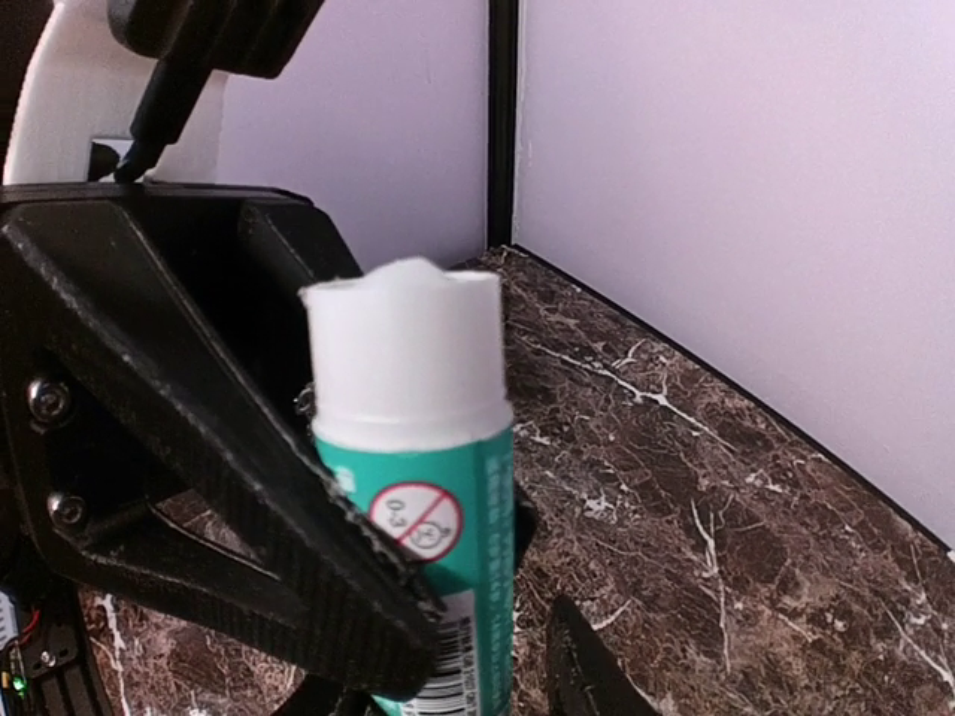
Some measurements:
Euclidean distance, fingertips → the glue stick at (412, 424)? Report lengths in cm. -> Around 6.3 centimeters
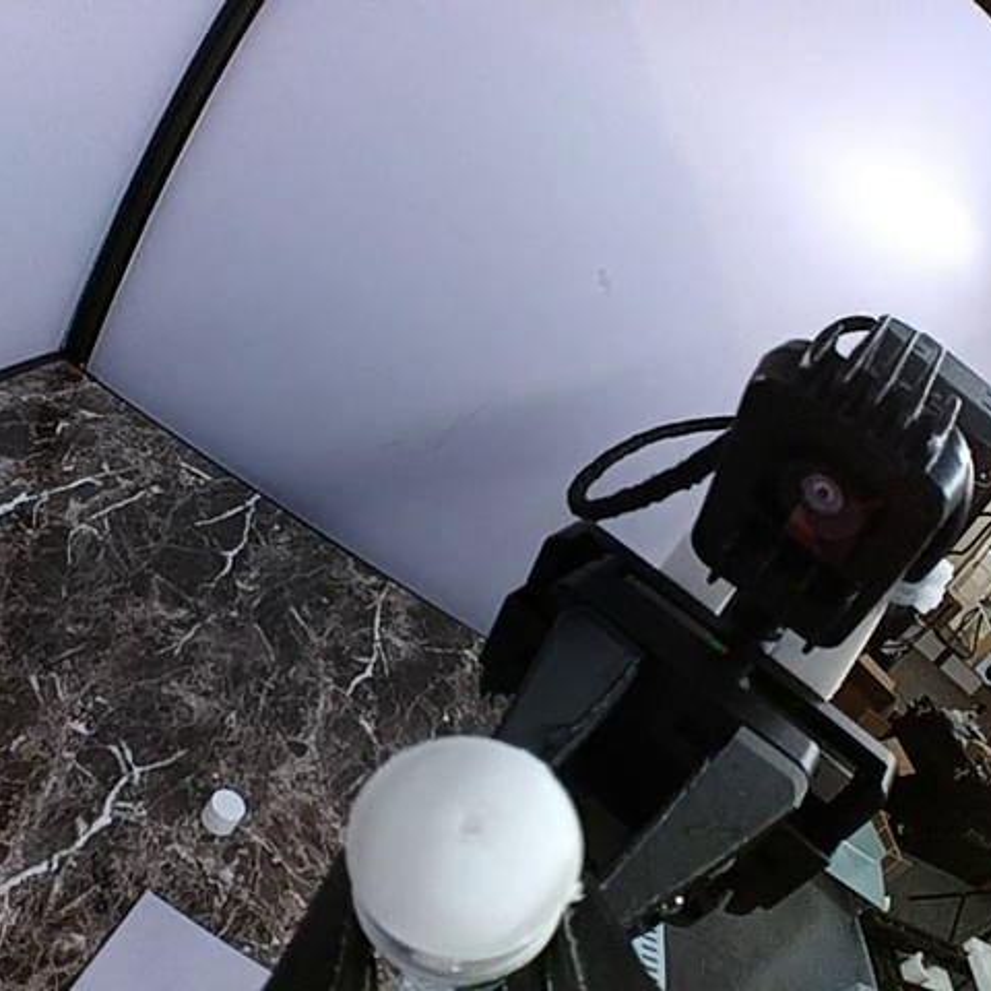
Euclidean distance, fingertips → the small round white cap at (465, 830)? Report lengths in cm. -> Around 4.2 centimeters
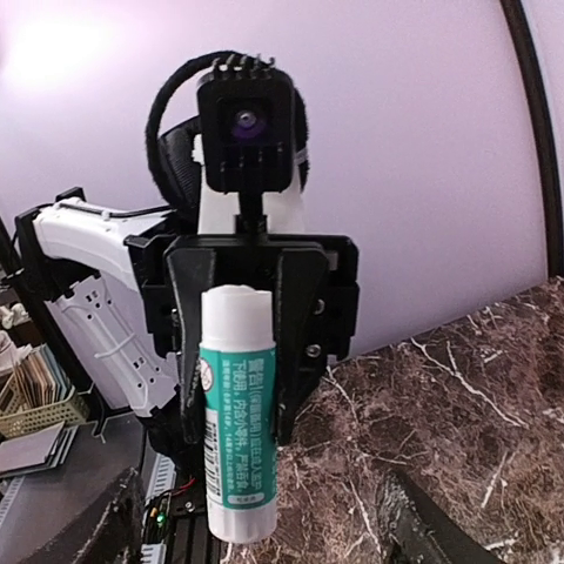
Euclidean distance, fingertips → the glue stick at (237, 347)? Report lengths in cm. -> Around 3.9 centimeters
